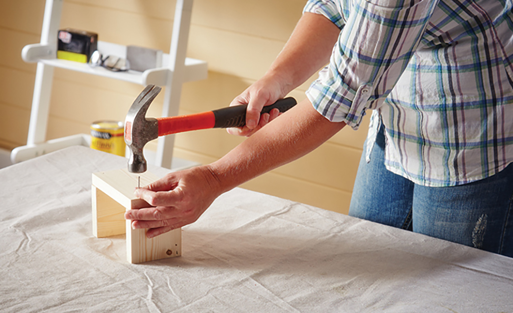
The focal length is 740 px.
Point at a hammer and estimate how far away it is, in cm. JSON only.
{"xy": [178, 123], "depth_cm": 131.4}
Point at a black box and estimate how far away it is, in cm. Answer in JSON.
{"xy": [76, 44], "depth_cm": 209.7}
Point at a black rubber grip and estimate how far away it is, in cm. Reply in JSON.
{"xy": [240, 113], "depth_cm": 139.4}
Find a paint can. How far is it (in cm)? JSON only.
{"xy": [108, 137], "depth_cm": 205.1}
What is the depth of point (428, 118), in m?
1.318
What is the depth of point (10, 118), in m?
2.639
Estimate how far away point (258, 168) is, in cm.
125.6
